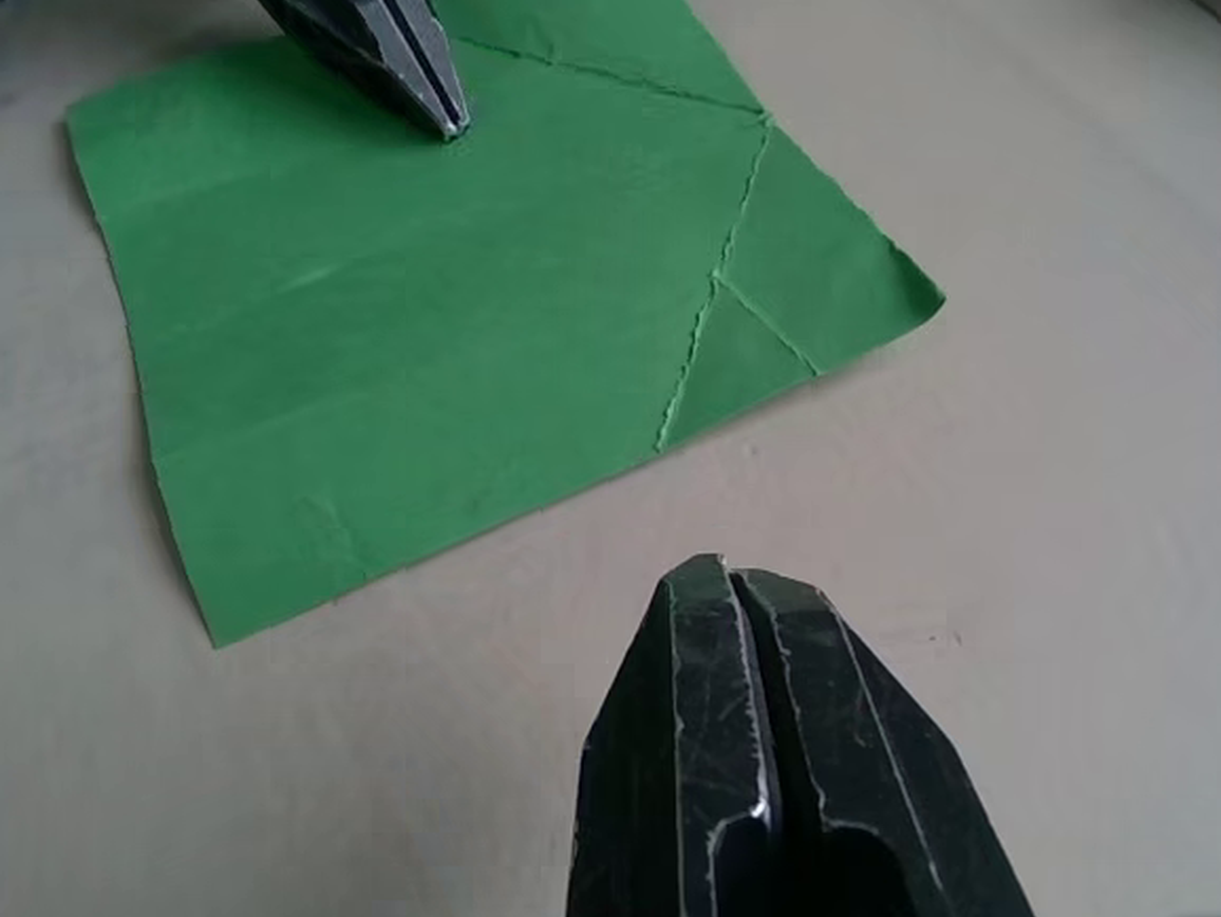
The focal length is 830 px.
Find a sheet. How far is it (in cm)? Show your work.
Position in the image: (425, 305)
Endpoints: (137, 380), (763, 107)
Size in the image = sqrt((763 - 137)^2 + (380 - 107)^2) = 683 px
Physical size: about 14.6 cm
Distance from the camera = focal length * physical size / size in the image = 830 * 14.6 / 683 = 17.7 cm
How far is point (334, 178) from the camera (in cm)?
18.4
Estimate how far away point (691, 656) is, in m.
0.071
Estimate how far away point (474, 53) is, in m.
0.202
